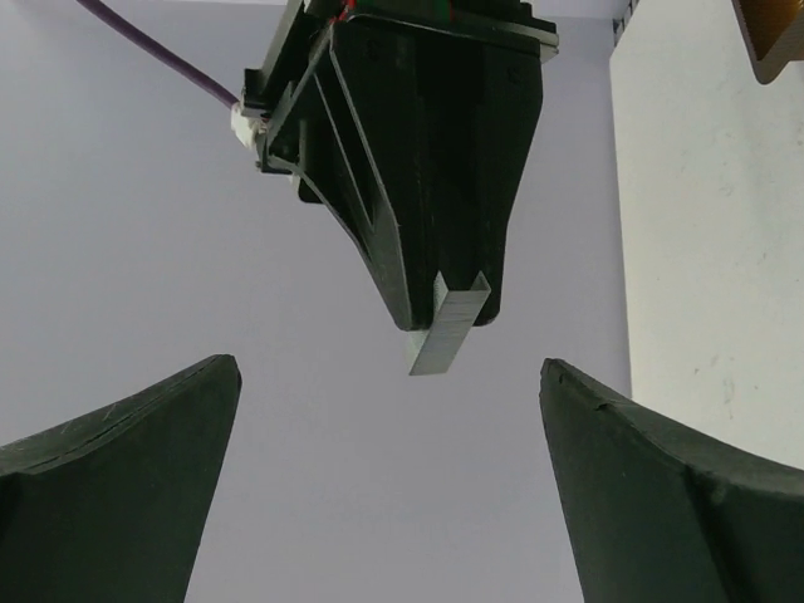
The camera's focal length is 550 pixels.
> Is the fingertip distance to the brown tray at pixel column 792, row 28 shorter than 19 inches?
yes
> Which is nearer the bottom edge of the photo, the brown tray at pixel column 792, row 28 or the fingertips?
the fingertips
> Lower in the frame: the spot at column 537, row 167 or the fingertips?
the fingertips
